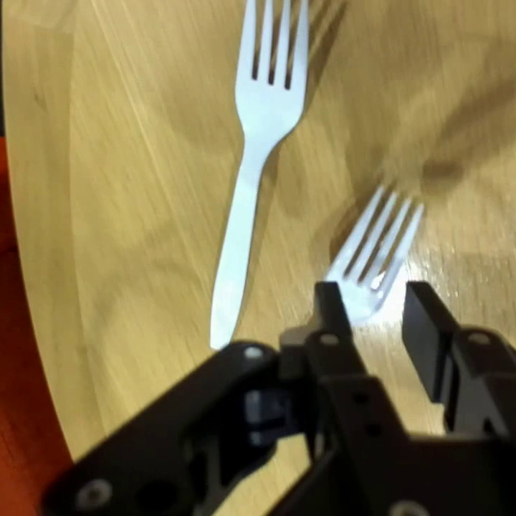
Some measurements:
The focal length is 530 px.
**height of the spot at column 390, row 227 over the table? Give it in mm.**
0

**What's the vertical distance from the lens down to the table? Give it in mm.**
184

